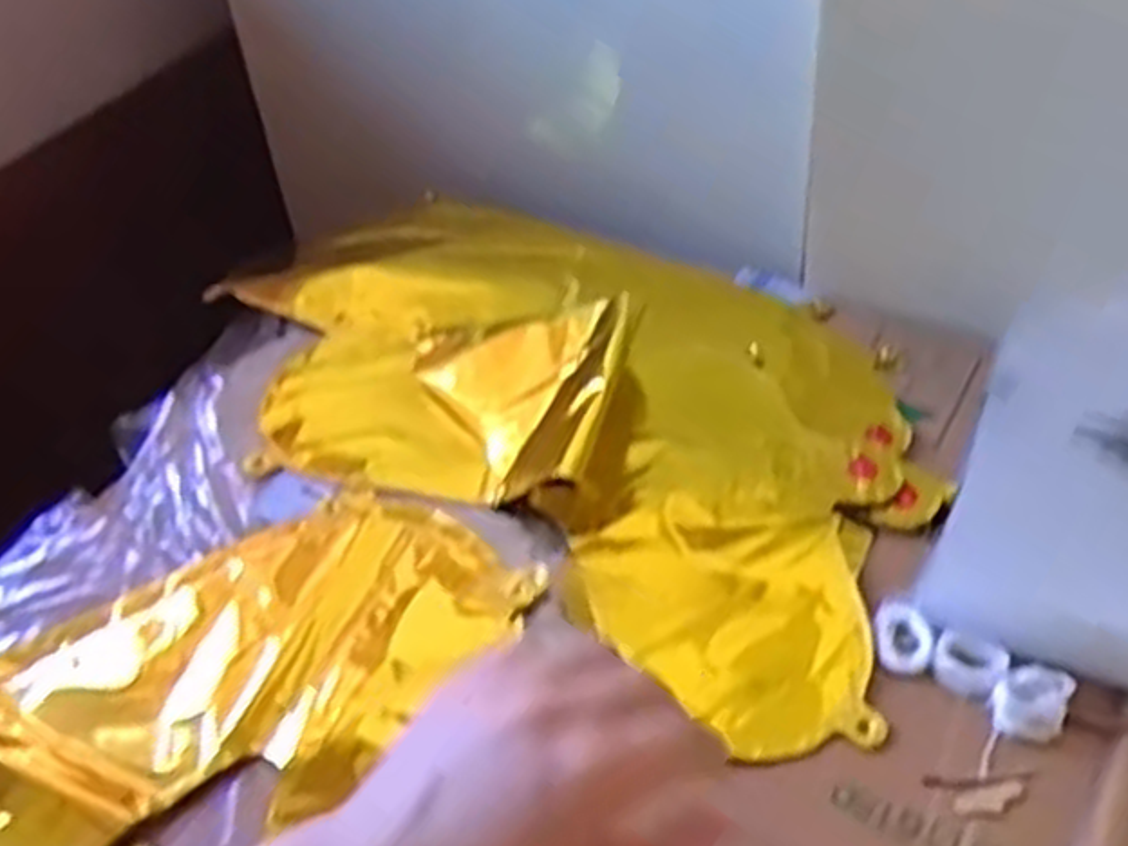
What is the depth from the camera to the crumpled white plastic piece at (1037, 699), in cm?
48.8
